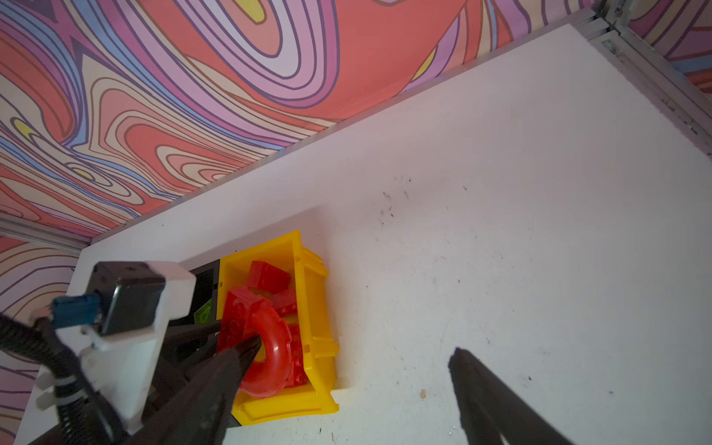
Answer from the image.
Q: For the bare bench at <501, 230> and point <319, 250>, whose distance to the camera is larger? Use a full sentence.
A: In this photo, of the bare bench at <501, 230> and point <319, 250>, the more distant one is point <319, 250>.
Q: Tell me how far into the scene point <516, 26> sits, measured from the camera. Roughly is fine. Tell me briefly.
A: The depth of point <516, 26> is 381 mm.
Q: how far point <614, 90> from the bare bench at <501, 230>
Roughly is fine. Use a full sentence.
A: The 3D distance between point <614, 90> and the bare bench at <501, 230> comes to 208 mm.
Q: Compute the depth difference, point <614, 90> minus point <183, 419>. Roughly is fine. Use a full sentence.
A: Point <614, 90> is farther from the camera than point <183, 419> by 231 mm.
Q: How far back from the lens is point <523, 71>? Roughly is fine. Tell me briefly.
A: The z-distance from the camera to point <523, 71> is 350 mm.
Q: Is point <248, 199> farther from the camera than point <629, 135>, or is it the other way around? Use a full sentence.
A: Between point <248, 199> and point <629, 135>, the object deeper in the scene is point <248, 199>.
